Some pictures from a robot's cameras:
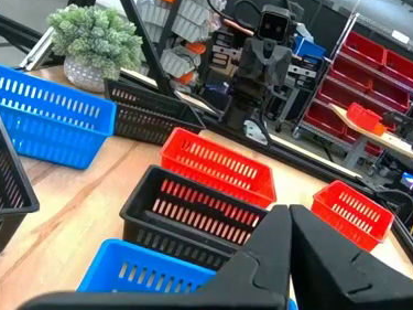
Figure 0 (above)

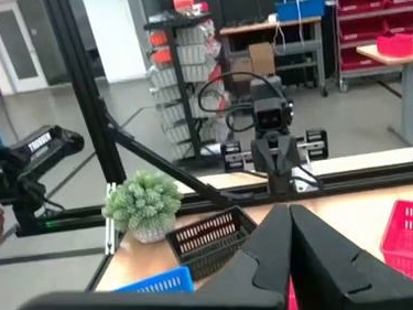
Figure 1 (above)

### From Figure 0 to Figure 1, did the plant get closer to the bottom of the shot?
Yes

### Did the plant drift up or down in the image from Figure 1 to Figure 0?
Up

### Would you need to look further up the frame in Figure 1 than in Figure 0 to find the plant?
No

